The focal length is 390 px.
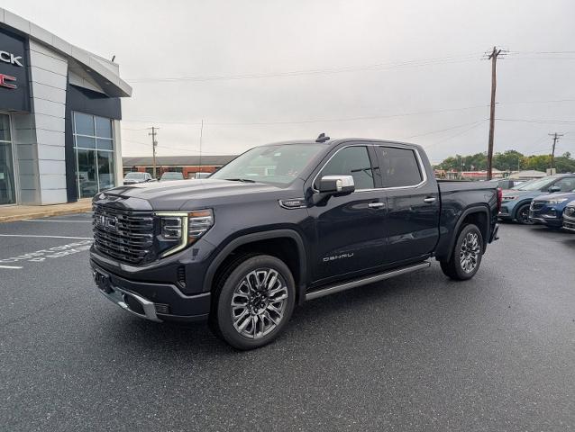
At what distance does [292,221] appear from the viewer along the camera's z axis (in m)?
3.49

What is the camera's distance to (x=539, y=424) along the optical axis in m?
2.44

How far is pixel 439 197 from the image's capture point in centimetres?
498

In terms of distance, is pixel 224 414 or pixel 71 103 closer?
pixel 224 414

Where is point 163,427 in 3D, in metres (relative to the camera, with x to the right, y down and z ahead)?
(-0.75, 1.29, 2.38)

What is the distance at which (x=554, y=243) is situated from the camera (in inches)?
352

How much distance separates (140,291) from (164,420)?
1.00 m

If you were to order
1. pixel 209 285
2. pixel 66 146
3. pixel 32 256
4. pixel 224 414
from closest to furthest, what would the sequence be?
pixel 224 414
pixel 209 285
pixel 32 256
pixel 66 146

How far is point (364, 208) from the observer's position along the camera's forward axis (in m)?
4.07

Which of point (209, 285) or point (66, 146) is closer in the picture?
point (209, 285)

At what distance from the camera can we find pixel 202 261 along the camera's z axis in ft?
9.88

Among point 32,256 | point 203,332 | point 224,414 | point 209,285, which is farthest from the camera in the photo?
point 32,256

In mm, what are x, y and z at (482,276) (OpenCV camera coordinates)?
(2939, 916, 5910)

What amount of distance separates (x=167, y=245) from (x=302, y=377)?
144 centimetres

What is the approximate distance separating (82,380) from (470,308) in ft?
12.9

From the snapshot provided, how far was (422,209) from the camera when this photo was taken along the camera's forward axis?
4.74m

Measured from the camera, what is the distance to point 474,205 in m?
5.50

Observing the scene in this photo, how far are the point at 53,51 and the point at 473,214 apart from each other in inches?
692

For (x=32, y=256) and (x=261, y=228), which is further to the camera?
(x=32, y=256)

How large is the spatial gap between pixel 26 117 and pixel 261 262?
1667 cm

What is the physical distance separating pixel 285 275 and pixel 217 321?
71cm

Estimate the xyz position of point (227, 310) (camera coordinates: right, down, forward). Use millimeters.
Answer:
(-485, 762, 3174)

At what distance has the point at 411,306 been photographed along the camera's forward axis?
454 cm
